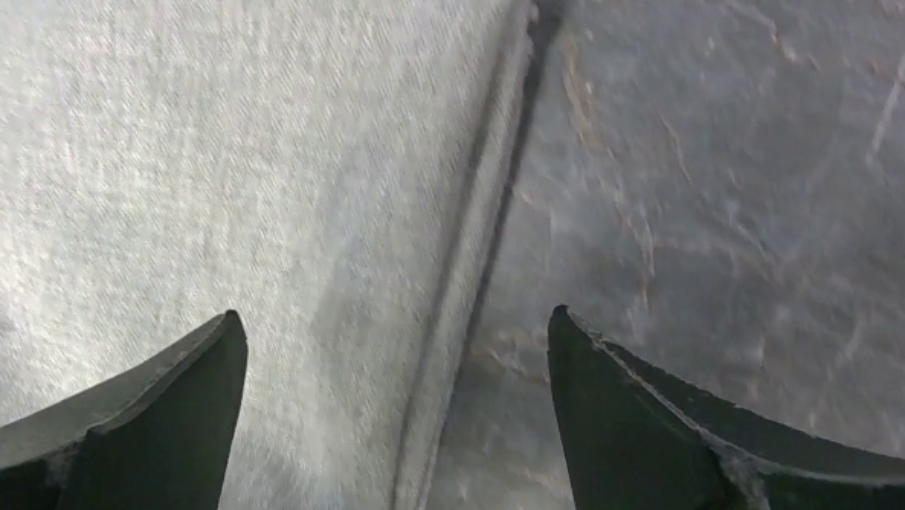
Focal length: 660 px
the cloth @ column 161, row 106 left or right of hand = left
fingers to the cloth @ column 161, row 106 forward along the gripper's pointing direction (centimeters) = 7.5
